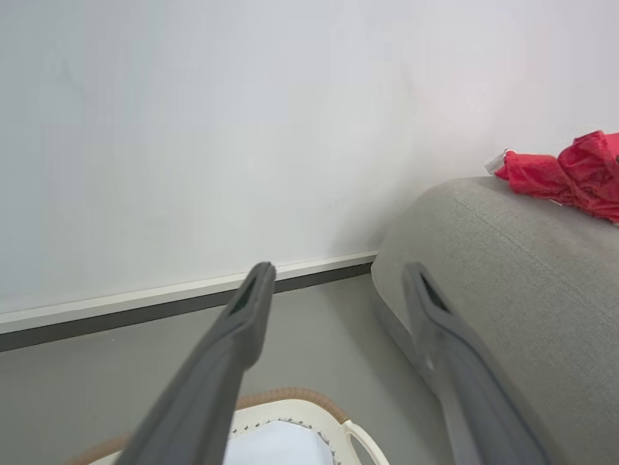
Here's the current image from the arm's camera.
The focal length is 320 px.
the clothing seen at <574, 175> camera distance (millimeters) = 401
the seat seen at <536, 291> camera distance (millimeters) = 355
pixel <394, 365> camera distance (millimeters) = 576
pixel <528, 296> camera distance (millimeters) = 360
